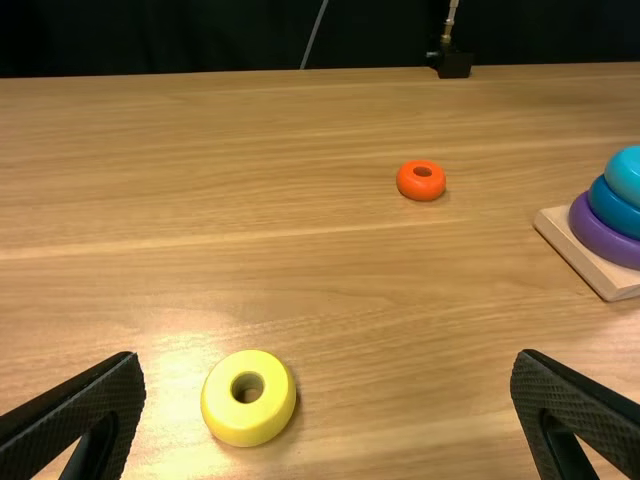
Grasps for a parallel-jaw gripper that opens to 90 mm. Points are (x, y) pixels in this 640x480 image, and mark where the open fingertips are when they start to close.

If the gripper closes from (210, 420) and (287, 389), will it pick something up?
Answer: No

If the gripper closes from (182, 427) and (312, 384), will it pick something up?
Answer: Yes

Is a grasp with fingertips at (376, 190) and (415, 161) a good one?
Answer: No

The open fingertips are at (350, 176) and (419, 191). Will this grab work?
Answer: No

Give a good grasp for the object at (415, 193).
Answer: [[384, 179], [454, 193]]

